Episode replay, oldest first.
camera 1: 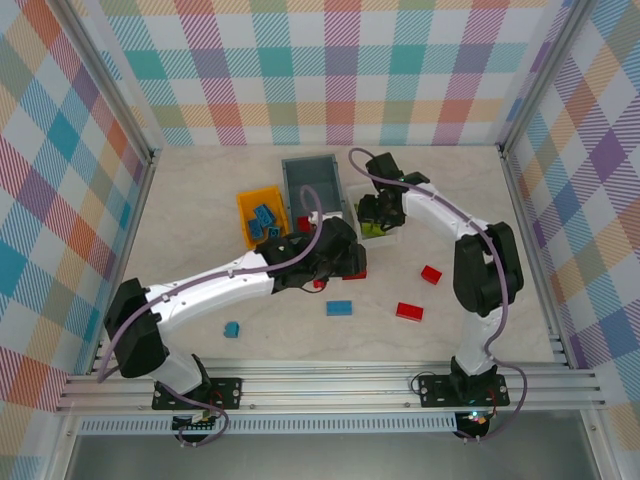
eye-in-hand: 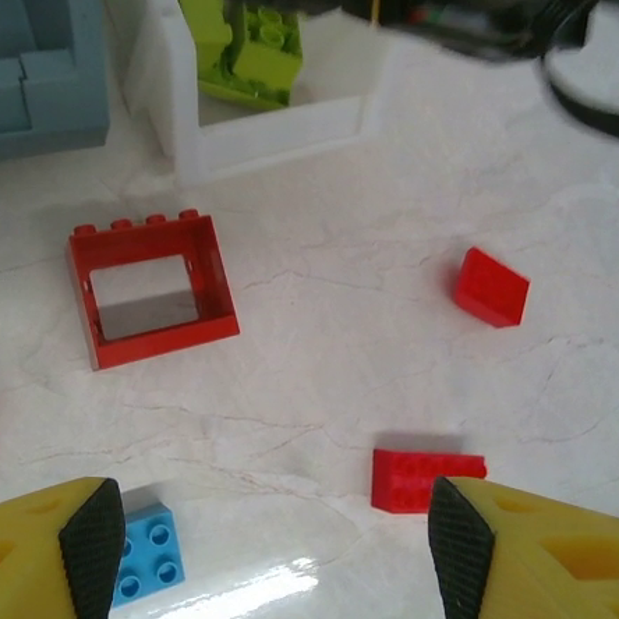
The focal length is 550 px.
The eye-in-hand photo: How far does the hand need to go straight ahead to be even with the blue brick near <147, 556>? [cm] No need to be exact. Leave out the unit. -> 9
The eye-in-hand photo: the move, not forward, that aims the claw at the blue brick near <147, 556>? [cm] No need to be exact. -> 5 left, then 13 down
